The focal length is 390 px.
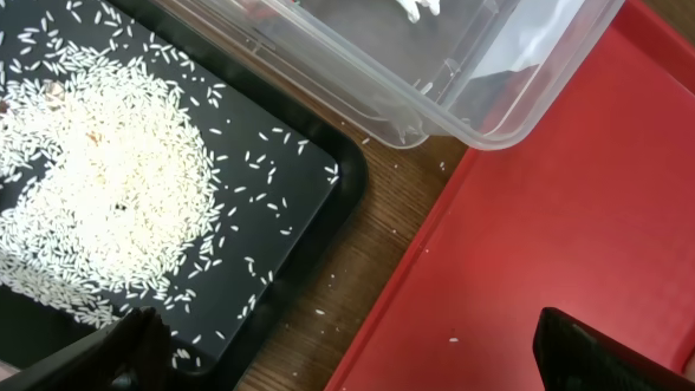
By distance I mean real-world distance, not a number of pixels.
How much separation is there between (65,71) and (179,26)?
6.7 centimetres

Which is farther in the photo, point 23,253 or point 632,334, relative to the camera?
point 632,334

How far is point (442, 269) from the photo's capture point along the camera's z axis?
0.26 m

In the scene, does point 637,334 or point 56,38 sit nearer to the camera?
point 56,38

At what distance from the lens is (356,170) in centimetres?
24.3

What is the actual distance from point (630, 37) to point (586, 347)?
0.927ft

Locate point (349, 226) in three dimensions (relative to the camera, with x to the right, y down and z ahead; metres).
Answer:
(0.001, 0.020, 0.249)

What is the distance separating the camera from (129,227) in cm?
22.5

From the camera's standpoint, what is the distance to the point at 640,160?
27.7 cm

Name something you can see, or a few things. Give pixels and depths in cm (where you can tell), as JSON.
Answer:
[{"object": "red tray", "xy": [540, 215], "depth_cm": 26.9}, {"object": "clear tub", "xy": [493, 85]}]

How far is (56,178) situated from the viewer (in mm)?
216

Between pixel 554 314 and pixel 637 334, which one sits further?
pixel 637 334

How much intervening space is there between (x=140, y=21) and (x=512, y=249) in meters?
0.28

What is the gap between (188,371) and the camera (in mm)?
240

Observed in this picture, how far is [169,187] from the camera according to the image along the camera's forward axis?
227 mm

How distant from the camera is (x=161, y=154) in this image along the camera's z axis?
0.735ft

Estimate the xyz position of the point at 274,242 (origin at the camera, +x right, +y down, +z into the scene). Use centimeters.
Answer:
(-4.5, 3.0, 24.1)

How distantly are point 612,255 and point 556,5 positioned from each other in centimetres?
19.5
